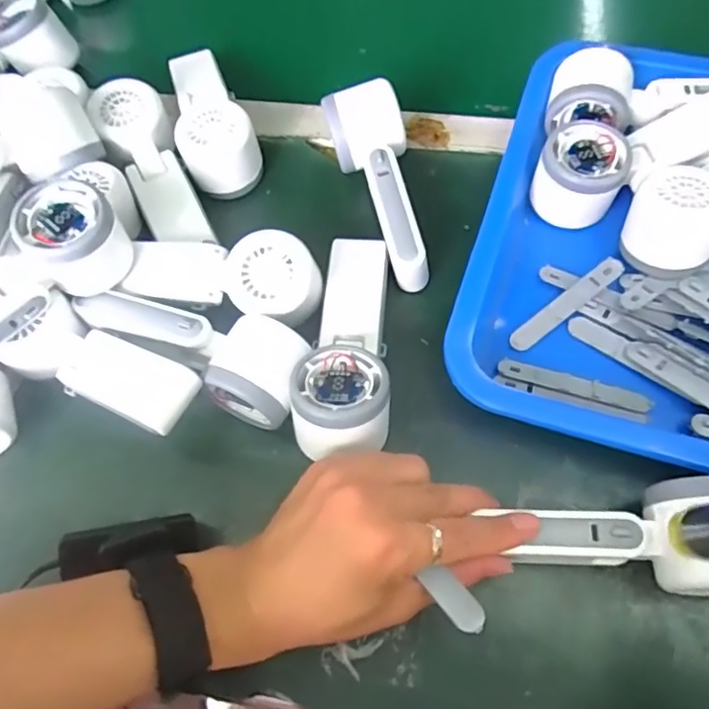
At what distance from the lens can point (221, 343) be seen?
37.4cm

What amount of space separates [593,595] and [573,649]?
0.030 metres

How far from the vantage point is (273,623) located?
28.4 cm

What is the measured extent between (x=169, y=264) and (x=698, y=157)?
0.370 m

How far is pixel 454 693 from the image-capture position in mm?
311

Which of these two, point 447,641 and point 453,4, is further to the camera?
point 453,4

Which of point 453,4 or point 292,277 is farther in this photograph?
point 453,4

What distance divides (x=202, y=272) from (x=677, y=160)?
336 millimetres

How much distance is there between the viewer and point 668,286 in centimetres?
39.7

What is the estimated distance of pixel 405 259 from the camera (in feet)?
1.275

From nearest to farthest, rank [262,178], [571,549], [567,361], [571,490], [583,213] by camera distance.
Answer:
1. [571,549]
2. [571,490]
3. [567,361]
4. [583,213]
5. [262,178]

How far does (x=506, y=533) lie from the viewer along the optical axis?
29.4cm

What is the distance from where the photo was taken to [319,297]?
400 millimetres

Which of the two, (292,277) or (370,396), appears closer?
(370,396)

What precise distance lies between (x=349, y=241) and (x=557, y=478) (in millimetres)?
214

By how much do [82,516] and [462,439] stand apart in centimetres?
25.1

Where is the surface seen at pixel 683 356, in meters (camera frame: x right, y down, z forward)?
(0.206, 0.002, 0.367)

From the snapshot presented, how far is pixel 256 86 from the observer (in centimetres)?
79.9

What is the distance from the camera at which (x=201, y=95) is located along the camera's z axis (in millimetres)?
476

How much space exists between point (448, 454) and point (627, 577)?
0.120 metres

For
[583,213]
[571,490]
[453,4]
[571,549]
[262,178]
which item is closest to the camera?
[571,549]

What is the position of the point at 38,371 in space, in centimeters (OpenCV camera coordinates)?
(-20.9, 1.1, 38.7)

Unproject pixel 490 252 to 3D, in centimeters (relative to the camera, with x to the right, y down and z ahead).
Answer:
(9.0, -6.8, 39.0)
